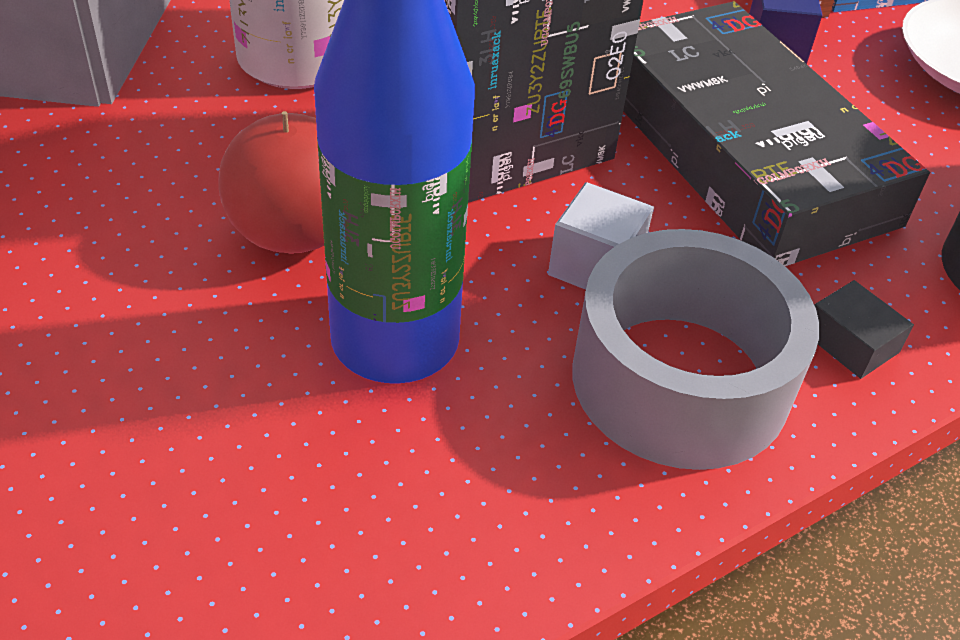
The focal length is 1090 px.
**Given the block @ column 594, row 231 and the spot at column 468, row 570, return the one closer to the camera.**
The spot at column 468, row 570.

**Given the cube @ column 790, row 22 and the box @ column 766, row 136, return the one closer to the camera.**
The box.

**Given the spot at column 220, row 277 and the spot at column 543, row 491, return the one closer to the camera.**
The spot at column 543, row 491.

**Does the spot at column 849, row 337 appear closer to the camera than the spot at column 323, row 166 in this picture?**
No.

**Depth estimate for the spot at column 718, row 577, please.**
0.458m.

